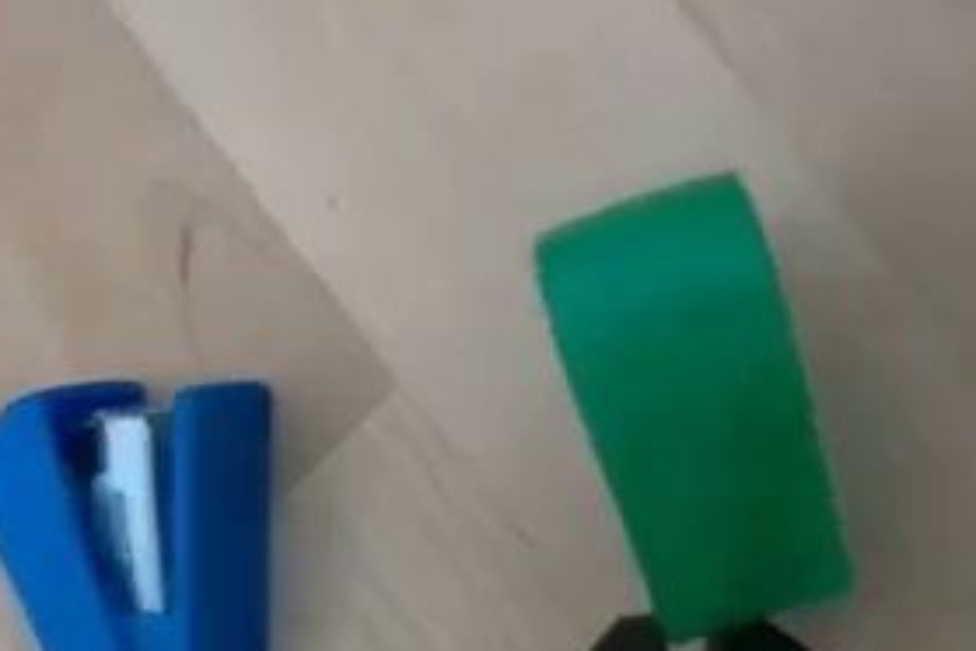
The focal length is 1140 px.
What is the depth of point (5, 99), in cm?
13.4
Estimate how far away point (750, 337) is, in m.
0.086
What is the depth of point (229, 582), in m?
0.121
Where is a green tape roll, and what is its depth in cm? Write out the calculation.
Location: (655, 274)
Edges: (633, 202), (760, 617)
Apparent span = √((760 - 633)² + (617 - 202)²) = 434 px
Physical span ≈ 3.5 cm
Depth = focal length × physical span / apparent span = 1140 × 3.5 / 434 = 9.2 cm
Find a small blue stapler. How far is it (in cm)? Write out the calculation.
Location: (120, 488)
Edges: (5, 567), (267, 567)
Apparent span = 267 - 5 = 262 px
Physical span ≈ 2.7 cm
Depth = focal length × physical span / apparent span = 1140 × 2.7 / 262 = 11.7 cm
